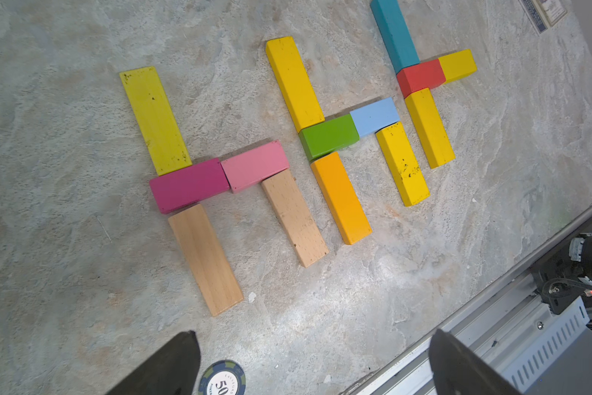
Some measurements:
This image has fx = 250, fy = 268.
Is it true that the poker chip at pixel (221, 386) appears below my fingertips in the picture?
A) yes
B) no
A)
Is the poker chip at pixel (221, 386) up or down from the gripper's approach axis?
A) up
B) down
B)
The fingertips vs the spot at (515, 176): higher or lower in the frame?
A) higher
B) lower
B)
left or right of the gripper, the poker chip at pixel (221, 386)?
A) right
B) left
B)
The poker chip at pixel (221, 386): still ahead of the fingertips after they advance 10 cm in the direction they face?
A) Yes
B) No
B)
